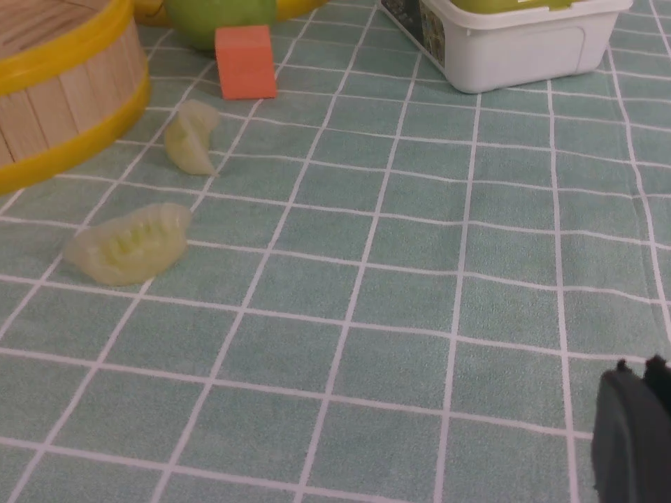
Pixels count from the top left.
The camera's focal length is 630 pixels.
Tell me if the point at (5, 24) is farther away than the point at (450, 306). True or false? True
Tell me if the point at (116, 453) is farther away than the point at (63, 84). True or false? False
Tell me if the point at (114, 279) is farther away than the point at (77, 34). True or false? False
So how far away from us is the point at (467, 246) in this picture? 32.2 cm
How far would I have to move to get from the point at (450, 306) to the point at (77, 34) in a straight line? 24.8 cm
